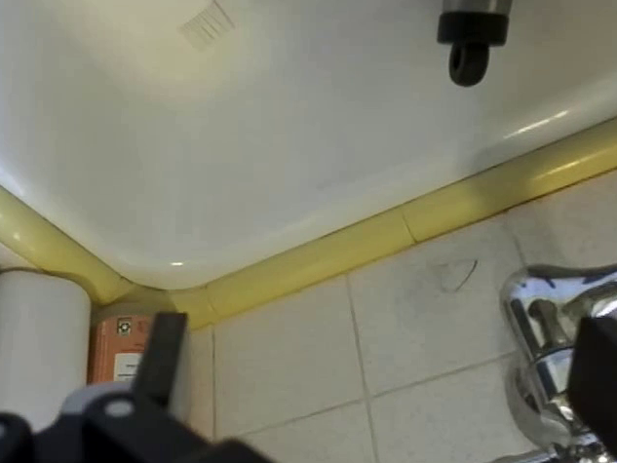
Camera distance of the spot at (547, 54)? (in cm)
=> 44.2 centimeters
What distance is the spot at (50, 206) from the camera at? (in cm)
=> 44.1 centimeters
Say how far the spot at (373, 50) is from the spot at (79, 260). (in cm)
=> 24.5 centimeters
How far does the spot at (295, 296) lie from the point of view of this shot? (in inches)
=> 19.5 inches
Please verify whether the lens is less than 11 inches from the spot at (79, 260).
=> no
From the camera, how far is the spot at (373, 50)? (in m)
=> 0.501 meters
